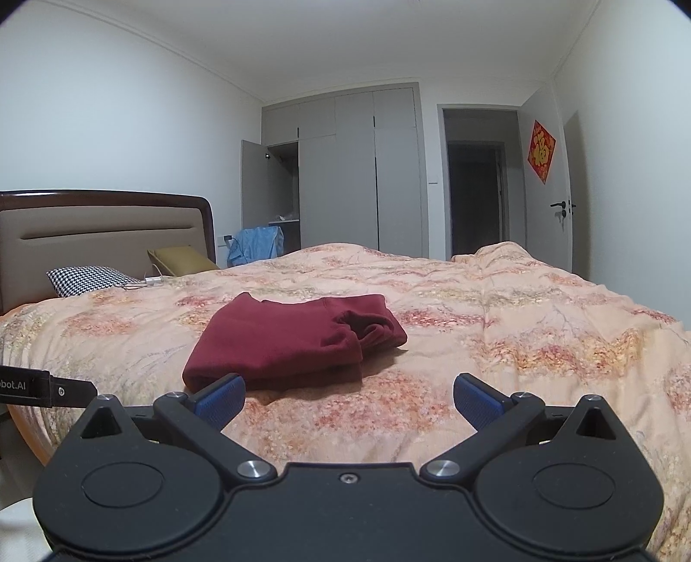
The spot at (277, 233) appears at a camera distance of 9.4 feet.
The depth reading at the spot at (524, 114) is 7.6 feet.
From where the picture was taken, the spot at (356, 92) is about 9.3 feet away.
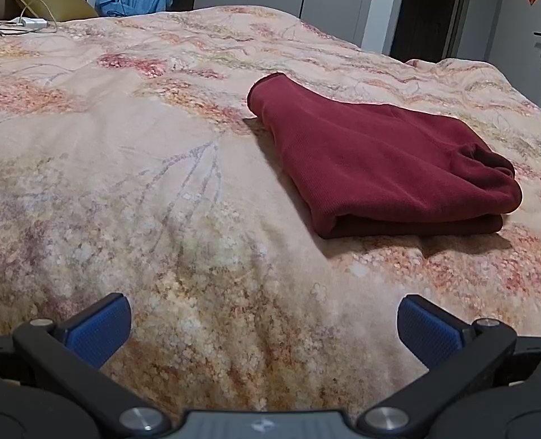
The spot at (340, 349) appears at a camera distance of 0.8 feet.
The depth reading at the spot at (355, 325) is 0.8 feet.
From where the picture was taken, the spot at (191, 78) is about 1.9 feet away.
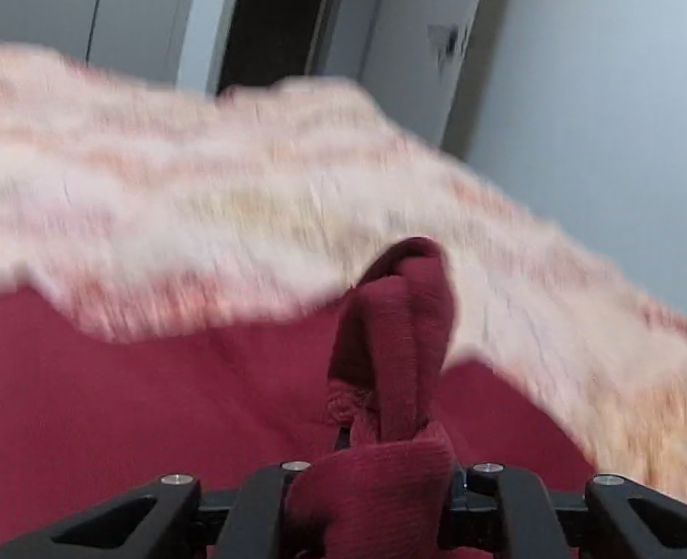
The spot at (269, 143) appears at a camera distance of 2.9 feet.
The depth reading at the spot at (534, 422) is 0.9 feet.
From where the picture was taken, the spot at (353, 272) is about 1.5 feet away.
